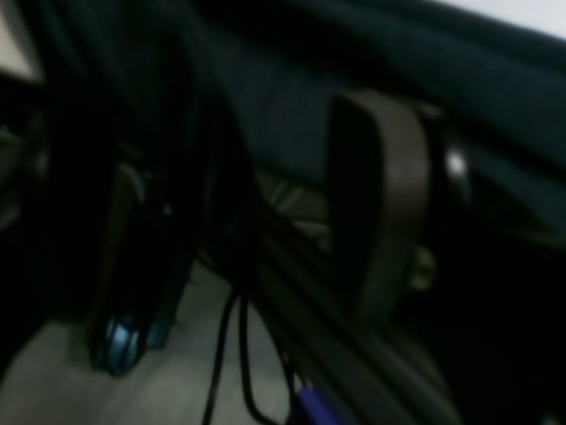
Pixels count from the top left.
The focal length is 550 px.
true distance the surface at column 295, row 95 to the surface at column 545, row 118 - 0.073 m.
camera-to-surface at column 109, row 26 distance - 0.096 m.
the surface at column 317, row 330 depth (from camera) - 0.394 m.
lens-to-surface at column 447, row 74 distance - 0.139 m.
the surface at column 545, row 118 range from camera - 0.153 m.
